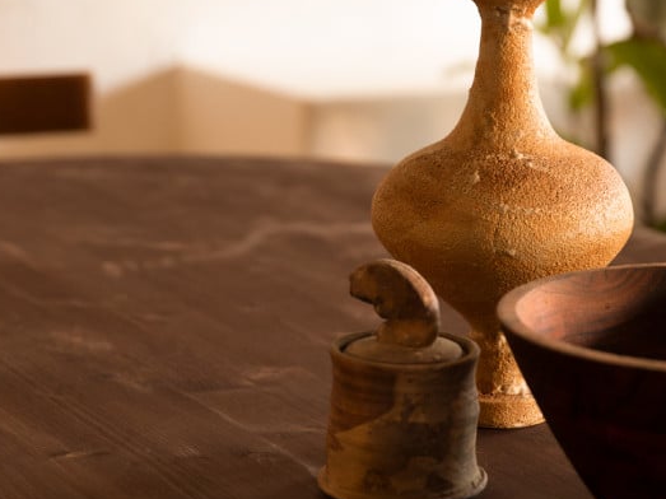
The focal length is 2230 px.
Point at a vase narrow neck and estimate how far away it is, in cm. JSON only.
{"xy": [504, 80], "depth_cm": 139.1}
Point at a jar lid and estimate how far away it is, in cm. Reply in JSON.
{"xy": [400, 317], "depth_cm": 127.8}
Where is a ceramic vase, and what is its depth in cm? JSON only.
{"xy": [502, 176], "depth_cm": 136.1}
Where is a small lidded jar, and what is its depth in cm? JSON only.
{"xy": [401, 402], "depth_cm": 126.4}
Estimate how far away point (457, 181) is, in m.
1.364
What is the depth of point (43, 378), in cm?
151.2
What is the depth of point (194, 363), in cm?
154.9
